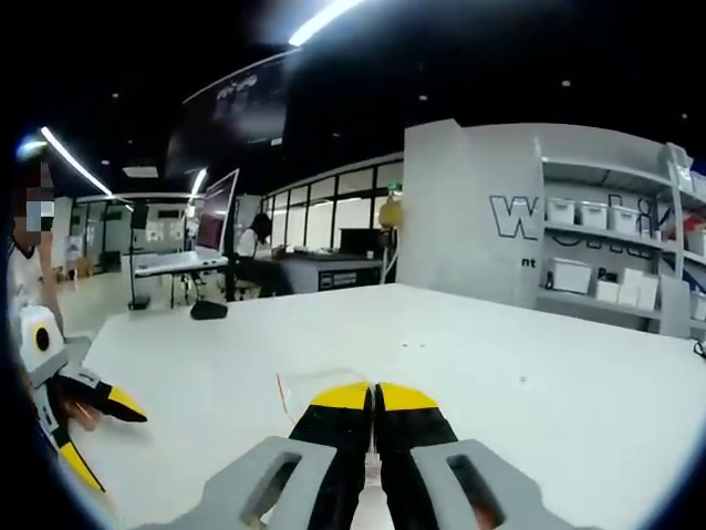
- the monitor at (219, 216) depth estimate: 0.58 metres
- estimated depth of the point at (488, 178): 2.16 metres
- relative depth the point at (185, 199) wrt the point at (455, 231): 1.79 metres
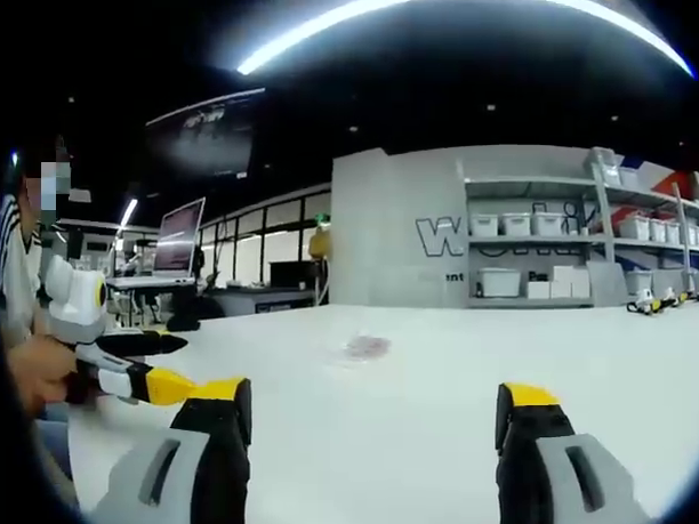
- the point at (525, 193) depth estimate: 1.99 metres
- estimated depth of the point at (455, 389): 0.24 metres
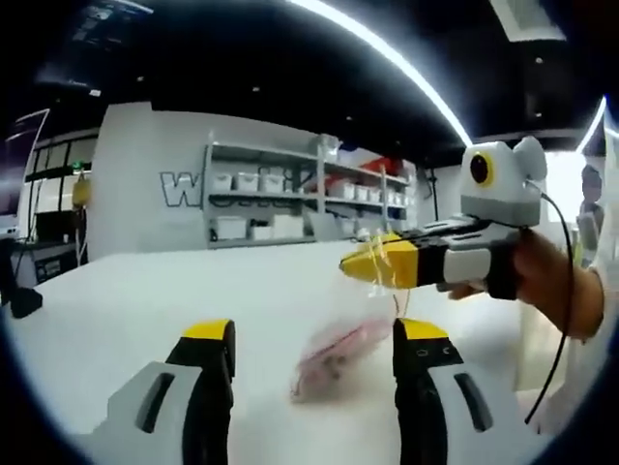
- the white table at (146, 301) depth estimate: 0.24 metres
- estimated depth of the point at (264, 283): 0.41 metres
